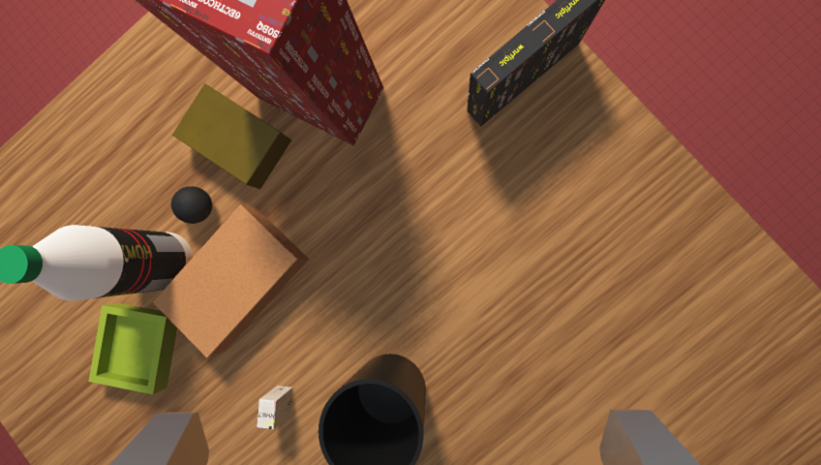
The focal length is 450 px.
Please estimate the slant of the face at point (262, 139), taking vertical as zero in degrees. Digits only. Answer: 90
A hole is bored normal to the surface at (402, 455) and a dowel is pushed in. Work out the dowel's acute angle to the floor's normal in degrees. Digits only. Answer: 88
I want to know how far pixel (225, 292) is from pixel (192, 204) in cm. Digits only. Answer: 10.4
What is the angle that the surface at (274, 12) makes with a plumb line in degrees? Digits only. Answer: 90
